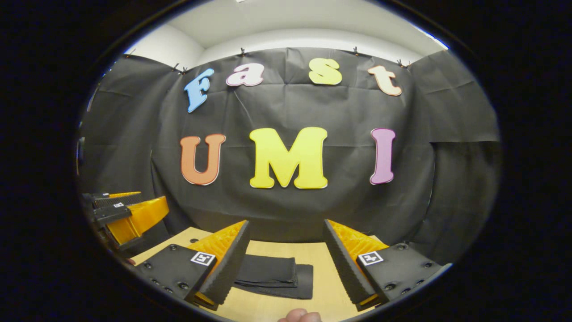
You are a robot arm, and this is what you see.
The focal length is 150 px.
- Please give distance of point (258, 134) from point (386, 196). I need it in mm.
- 729 millimeters
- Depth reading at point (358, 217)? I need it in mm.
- 598 millimeters
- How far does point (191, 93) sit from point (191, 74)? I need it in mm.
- 244 millimeters
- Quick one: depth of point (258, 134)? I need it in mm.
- 634 millimeters
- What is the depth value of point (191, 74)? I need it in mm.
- 639 millimeters
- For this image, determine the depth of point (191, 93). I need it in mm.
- 622 millimeters
